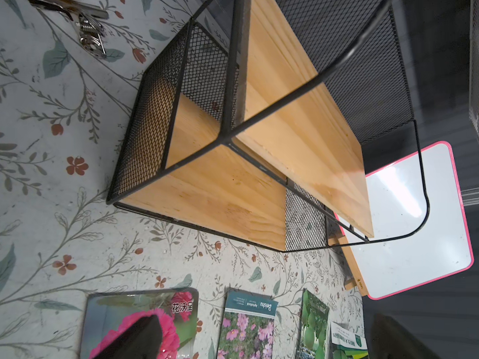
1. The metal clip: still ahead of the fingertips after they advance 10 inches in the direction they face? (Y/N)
N
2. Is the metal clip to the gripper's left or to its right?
Relative to the gripper, the metal clip is on the left.
